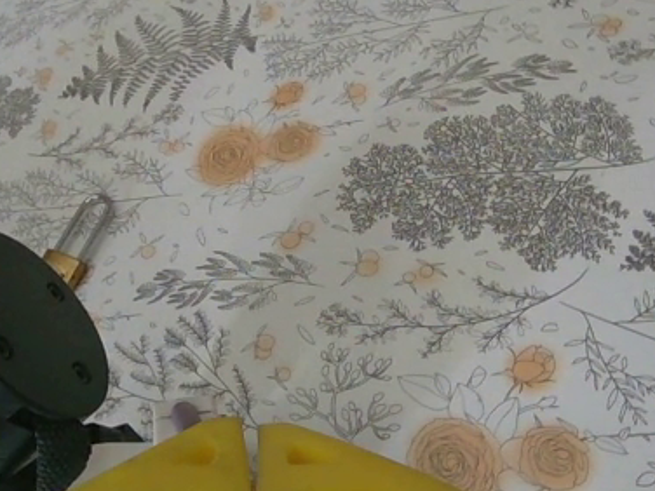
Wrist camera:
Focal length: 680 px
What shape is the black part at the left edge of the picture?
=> Rounded, like a disc
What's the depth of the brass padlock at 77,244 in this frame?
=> Somewhere near 41.7 cm.
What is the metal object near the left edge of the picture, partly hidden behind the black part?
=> It is a padlock with a silver shackle.
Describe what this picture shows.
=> A robot's wrist or hand-held gripper with yellow fingers is over a pale surface printed with grey leafy sprigs and orange flowers, with a padlock and a small whitish object with a purple-grey part on it.
